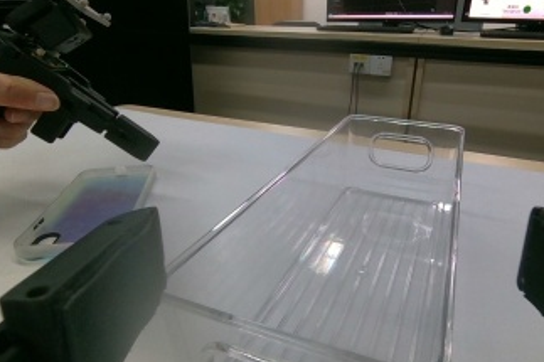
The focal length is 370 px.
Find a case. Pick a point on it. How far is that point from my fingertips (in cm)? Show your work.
Where the fingertips would meet: at (336, 222), depth ≈ 11.2 cm
Case: at (78, 209), depth ≈ 31.8 cm
Ahead = object depth − fingertip depth = 31.8 − 11.2 = 20.6 cm
Right of the fingertips ≈ -20.9 cm
Down from the fingertips ≈ 0.4 cm
Straight-line distance = √(ahead² + right² + down²) = √(20.6² + (-20.9)² + 0.4²) = 29.3 cm
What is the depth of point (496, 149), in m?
1.442
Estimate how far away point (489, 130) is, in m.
1.420
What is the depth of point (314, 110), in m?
1.612
